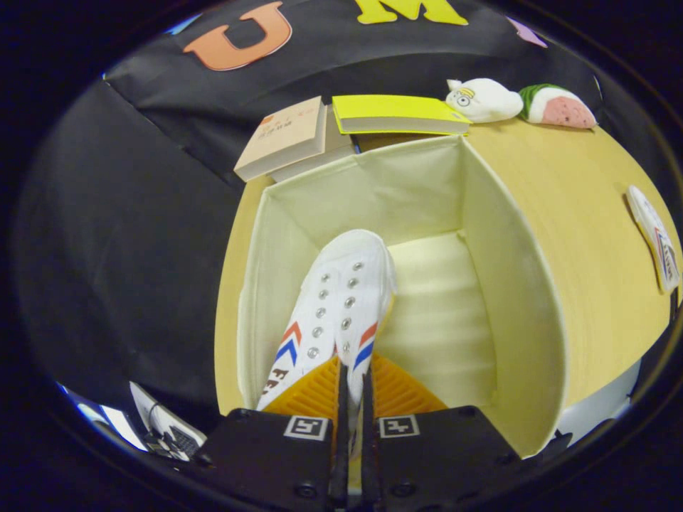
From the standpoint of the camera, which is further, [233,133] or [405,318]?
[233,133]

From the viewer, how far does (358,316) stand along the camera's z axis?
0.14 metres

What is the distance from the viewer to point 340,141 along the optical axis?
1.123 feet

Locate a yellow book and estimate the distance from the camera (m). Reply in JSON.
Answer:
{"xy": [395, 114], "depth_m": 0.313}

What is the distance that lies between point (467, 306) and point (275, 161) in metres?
0.36

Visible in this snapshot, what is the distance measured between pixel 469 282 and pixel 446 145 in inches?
6.78

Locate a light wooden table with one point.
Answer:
(577, 206)

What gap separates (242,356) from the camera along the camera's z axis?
0.12 m

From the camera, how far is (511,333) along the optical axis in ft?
0.45

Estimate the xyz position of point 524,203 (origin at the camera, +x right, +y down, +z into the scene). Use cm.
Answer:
(28.5, -9.9, 26.5)

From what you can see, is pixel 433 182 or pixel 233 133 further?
pixel 233 133

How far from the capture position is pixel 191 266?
666 mm

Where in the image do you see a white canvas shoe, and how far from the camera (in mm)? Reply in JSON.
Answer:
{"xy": [336, 306], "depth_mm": 154}

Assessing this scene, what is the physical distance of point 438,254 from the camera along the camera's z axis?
0.861 ft

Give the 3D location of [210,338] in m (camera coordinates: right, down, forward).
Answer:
(-0.495, 0.349, 0.702)

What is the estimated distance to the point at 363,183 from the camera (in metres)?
0.20

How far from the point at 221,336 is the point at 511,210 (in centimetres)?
44.0

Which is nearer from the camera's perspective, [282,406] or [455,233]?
[282,406]

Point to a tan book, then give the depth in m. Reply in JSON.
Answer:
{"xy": [285, 139], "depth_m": 0.333}

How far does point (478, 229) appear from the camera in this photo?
0.19 meters

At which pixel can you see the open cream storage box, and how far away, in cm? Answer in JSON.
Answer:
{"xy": [513, 284], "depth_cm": 13.2}

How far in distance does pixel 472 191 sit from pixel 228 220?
2.760 ft
